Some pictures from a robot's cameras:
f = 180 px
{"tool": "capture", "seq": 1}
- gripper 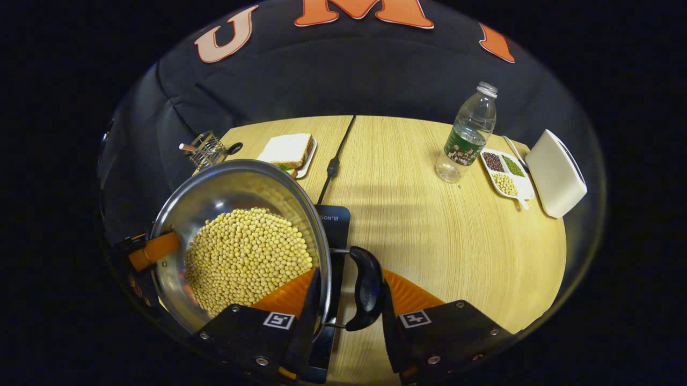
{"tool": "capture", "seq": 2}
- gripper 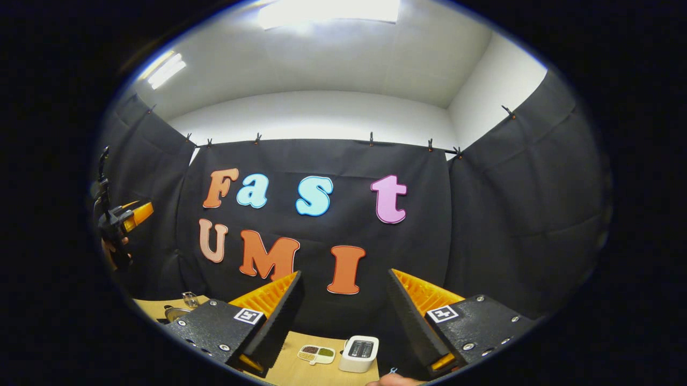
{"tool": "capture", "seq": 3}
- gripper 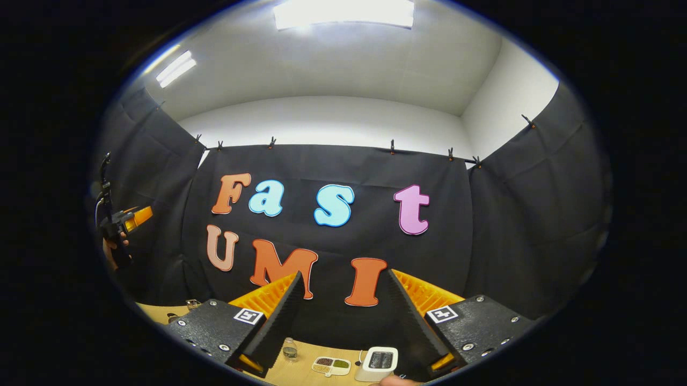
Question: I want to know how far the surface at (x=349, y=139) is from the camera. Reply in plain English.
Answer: The surface at (x=349, y=139) has a depth from the camera of 1522 mm.

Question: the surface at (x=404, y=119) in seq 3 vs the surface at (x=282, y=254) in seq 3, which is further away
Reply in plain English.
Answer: Of the surface at (x=404, y=119) in seq 3 and the surface at (x=282, y=254) in seq 3, the one sitting further away is the surface at (x=404, y=119) in seq 3.

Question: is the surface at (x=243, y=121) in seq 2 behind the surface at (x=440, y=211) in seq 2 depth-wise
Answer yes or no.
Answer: yes

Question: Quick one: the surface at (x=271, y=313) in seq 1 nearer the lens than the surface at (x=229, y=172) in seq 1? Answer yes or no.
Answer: yes

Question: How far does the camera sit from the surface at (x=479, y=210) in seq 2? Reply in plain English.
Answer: The surface at (x=479, y=210) in seq 2 appears at a camera distance of 681 mm.

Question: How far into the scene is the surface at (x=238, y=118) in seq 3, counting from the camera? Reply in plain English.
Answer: The estimated depth of the surface at (x=238, y=118) in seq 3 from the camera is 1584 mm.

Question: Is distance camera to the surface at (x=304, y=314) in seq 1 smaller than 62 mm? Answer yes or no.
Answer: no

